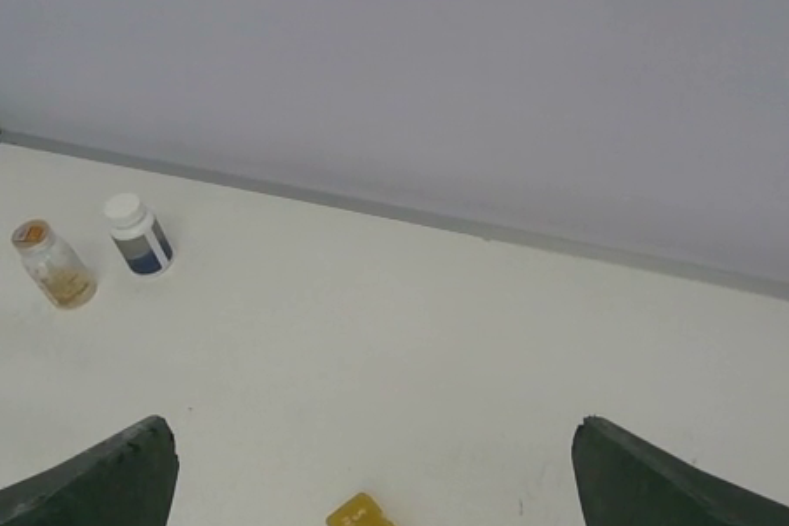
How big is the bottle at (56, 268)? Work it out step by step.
True span ≈ 10.3 cm
Opposite edges: (21, 225), (84, 302)
Apparent span = √((84 − 21)² + (302 − 225)²) = 99 px
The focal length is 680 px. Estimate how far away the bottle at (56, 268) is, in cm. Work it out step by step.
Depth = focal length × true span ÷ apparent span = 680 × 10.3 ÷ 99 = 70.7 cm
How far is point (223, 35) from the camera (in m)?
0.680
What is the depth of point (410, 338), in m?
0.667
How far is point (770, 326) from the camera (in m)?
0.630
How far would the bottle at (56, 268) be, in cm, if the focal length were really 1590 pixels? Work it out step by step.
Depth = focal length × true span ÷ apparent span = 1590 × 10.3 ÷ 99 = 165.4 cm
